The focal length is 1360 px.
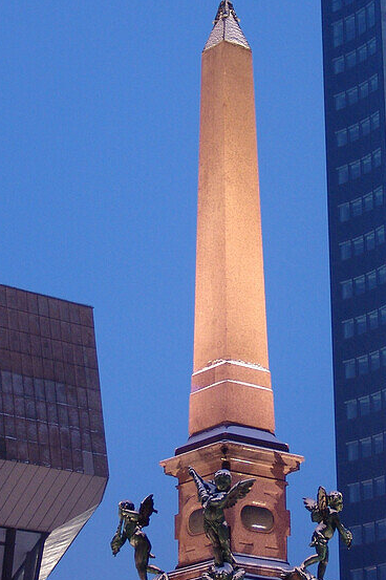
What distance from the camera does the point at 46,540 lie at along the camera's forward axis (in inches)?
2045

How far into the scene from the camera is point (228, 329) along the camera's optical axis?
21281 mm

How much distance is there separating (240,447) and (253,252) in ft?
12.1

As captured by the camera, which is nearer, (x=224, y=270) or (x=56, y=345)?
(x=224, y=270)

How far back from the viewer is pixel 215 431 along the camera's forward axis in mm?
20164

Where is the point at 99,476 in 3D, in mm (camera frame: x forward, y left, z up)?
(47199, 3252, -6470)

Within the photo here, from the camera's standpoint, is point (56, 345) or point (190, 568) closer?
point (190, 568)

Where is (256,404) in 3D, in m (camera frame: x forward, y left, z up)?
(20.95, -0.98, -1.76)

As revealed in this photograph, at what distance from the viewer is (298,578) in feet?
61.2

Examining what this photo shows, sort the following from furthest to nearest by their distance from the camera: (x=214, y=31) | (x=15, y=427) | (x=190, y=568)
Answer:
(x=15, y=427) → (x=214, y=31) → (x=190, y=568)

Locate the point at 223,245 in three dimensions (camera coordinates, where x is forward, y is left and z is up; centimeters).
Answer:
(2178, -49, 70)

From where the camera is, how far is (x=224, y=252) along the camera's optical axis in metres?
21.7

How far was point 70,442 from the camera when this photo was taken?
47173 mm

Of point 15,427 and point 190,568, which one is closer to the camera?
point 190,568

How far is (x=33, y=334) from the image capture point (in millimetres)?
48236

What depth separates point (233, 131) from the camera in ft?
74.3

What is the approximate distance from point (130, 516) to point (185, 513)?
1128 millimetres

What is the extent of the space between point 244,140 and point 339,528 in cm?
688

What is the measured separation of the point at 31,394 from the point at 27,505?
12.5ft

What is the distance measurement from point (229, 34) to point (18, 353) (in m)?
25.5

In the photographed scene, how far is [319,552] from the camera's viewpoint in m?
19.1

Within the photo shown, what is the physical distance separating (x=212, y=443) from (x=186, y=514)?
43.2 inches

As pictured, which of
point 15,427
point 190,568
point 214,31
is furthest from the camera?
point 15,427
